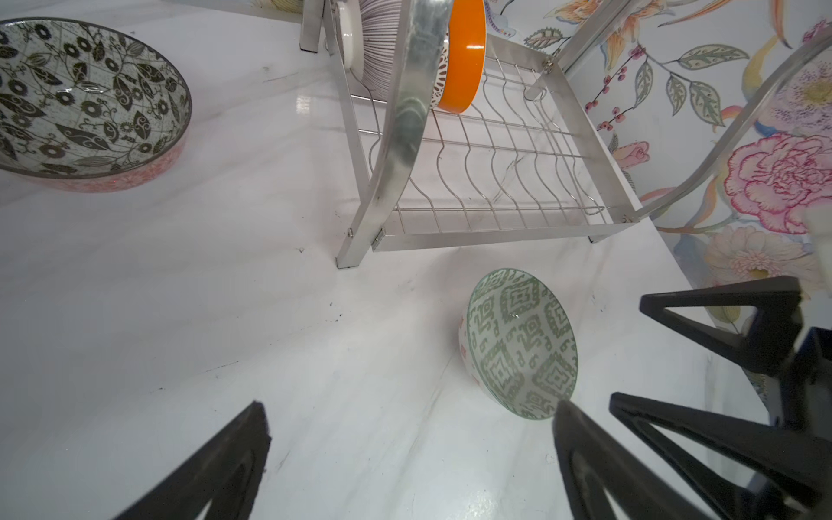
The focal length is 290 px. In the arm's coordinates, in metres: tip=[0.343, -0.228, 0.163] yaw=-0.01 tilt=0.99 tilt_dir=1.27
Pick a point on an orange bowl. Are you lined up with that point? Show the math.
Orange bowl: pixel (466, 27)
Spot straight below the gripper: (329, 414)
Gap right in the image ≈ 0.069 m
Gap up in the image ≈ 0.299 m
Image right, in the arm's axes = (cos(yaw), sin(yaw)) = (cos(-0.01), sin(-0.01)) = (1.000, -0.010)
Image up, in the arm's axes = (-sin(yaw), cos(yaw)) = (0.010, 1.000)
Move = gap right * image right + gap up * image up = 0.069 * (1.000, -0.010) + 0.299 * (0.010, 1.000) = (0.072, 0.298) m
Goal = tip + move = (0.343, -0.228) + (0.072, 0.298) = (0.415, 0.070) m
Distance to move = sqrt(0.072^2 + 0.298^2) = 0.307 m
Lined up (within 0.02 m)? 0.307 >= 0.02, so no
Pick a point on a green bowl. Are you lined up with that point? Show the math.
Green bowl: pixel (518, 351)
Spot straight below the gripper: (329, 414)
Gap right in the image ≈ 0.182 m
Gap up in the image ≈ 0.051 m
Image right, in the arm's axes = (cos(yaw), sin(yaw)) = (cos(-0.01), sin(-0.01)) = (1.000, -0.010)
Image up, in the arm's axes = (-sin(yaw), cos(yaw)) = (0.010, 1.000)
Move = gap right * image right + gap up * image up = 0.182 * (1.000, -0.010) + 0.051 * (0.010, 1.000) = (0.183, 0.049) m
Goal = tip + move = (0.343, -0.228) + (0.183, 0.049) = (0.526, -0.179) m
Distance to move = sqrt(0.183^2 + 0.049^2) = 0.189 m
Lined up (within 0.02 m)? 0.189 >= 0.02, so no
